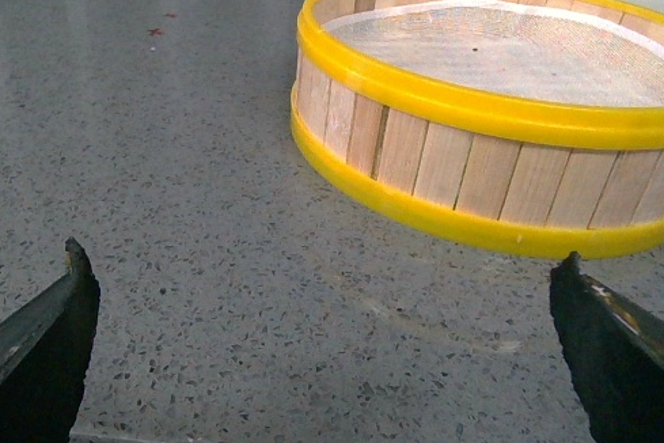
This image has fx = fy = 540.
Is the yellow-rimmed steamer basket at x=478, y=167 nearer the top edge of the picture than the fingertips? yes
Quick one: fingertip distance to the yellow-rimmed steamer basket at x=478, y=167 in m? 0.135 meters
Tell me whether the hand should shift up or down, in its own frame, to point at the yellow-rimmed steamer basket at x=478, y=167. down
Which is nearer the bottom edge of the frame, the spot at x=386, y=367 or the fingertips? the spot at x=386, y=367
